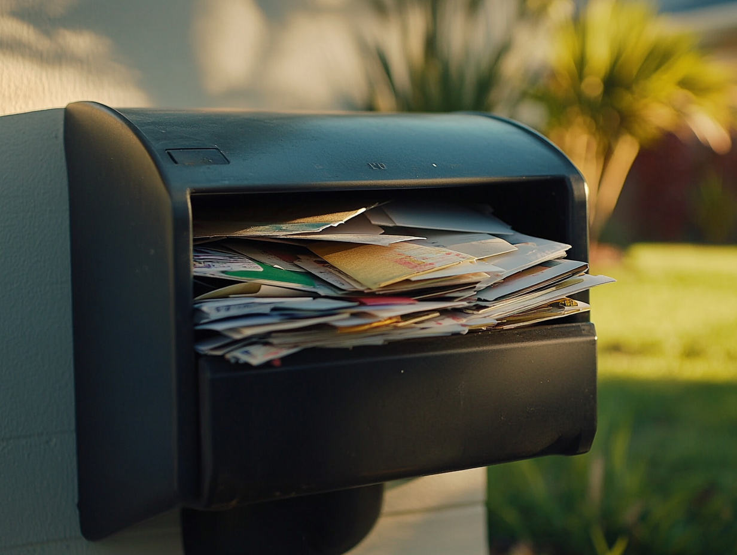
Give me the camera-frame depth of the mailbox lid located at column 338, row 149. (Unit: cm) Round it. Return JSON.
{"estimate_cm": 95}
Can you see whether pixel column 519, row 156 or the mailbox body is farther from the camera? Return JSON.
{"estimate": "pixel column 519, row 156"}
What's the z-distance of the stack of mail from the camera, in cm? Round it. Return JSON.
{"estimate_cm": 88}
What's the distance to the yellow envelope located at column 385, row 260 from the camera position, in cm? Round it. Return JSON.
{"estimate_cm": 91}
